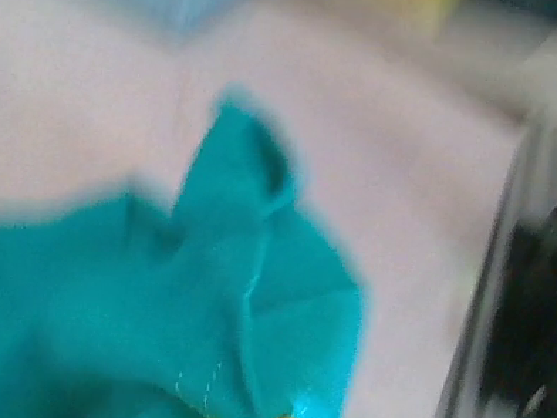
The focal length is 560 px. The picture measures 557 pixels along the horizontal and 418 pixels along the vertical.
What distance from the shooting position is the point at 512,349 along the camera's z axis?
44.0cm

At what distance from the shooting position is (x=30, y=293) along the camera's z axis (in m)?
0.330

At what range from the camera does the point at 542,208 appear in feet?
1.875

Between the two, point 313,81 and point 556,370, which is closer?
point 556,370

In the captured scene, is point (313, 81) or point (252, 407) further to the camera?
point (313, 81)

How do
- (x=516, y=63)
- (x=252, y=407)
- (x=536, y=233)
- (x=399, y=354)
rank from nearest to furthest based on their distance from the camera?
(x=252, y=407)
(x=399, y=354)
(x=536, y=233)
(x=516, y=63)

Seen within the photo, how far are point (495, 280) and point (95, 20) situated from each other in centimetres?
44.9

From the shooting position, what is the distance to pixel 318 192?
1.612 feet

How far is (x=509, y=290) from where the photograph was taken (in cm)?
47.0

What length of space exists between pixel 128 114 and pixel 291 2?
304 mm

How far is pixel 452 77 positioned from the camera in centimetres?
69.8

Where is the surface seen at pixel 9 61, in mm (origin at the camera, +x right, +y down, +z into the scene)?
(-236, -129, 483)

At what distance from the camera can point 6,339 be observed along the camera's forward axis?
306mm

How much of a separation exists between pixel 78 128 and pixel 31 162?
0.175 ft

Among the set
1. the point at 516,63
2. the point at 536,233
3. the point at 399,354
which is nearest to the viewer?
the point at 399,354

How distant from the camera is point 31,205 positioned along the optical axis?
1.300ft

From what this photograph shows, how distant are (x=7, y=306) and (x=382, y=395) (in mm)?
251

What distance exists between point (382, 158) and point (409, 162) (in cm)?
2.8

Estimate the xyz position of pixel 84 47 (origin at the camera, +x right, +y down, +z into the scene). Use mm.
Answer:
(-183, -152, 525)

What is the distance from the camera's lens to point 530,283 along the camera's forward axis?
1.449ft

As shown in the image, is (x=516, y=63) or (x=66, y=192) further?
(x=516, y=63)

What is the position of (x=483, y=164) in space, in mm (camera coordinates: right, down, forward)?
(211, -45, 590)

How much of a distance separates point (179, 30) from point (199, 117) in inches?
4.18
